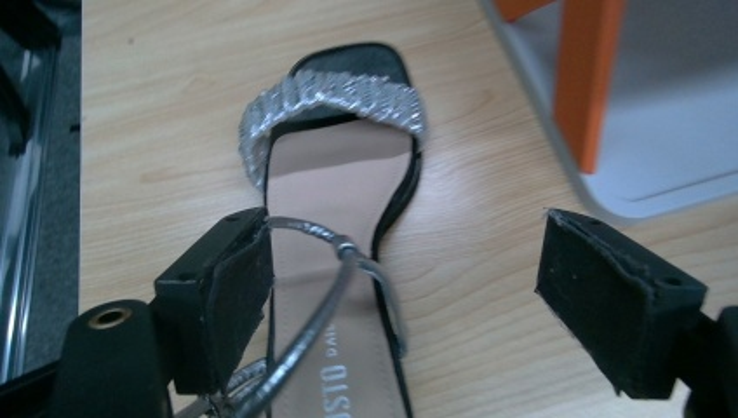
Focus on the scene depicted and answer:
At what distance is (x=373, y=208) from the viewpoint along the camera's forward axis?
190mm

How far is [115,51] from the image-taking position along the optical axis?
254 millimetres

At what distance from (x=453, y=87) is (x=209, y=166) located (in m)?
0.15

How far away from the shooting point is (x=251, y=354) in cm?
18.6

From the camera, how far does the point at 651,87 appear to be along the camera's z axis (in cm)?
21.9

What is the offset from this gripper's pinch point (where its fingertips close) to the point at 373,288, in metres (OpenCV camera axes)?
(-0.008, 0.026, 0.045)

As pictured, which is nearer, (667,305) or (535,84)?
(667,305)

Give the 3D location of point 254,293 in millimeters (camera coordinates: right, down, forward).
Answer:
(-27, 20, 88)

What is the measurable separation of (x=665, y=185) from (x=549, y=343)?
0.345ft

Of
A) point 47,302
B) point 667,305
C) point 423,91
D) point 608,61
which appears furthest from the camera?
point 47,302

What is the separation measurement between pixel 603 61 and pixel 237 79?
7.99 inches

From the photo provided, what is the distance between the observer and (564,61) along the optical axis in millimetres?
186

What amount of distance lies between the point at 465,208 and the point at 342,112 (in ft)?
0.28

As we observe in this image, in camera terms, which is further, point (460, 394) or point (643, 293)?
point (460, 394)

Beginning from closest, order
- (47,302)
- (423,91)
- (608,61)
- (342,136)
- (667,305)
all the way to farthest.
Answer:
(667,305)
(608,61)
(342,136)
(423,91)
(47,302)

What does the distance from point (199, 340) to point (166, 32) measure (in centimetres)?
26.2

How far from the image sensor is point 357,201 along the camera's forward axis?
0.19m

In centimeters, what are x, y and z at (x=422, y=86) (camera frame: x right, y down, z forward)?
(3.3, -7.6, 23.4)

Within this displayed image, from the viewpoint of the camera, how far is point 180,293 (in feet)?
0.22

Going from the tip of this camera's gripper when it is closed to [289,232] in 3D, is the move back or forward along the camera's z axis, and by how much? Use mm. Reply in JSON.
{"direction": "forward", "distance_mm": 71}

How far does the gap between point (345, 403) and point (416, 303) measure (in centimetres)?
6.7

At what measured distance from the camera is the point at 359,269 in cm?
16.3

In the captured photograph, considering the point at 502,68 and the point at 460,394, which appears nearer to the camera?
the point at 460,394

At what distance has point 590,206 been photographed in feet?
0.65

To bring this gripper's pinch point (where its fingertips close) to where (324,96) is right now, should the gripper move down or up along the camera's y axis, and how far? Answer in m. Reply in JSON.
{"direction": "up", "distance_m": 0.067}

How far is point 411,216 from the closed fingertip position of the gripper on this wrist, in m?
0.09

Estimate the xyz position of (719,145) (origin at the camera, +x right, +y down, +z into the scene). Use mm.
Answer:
(191, -35, 204)
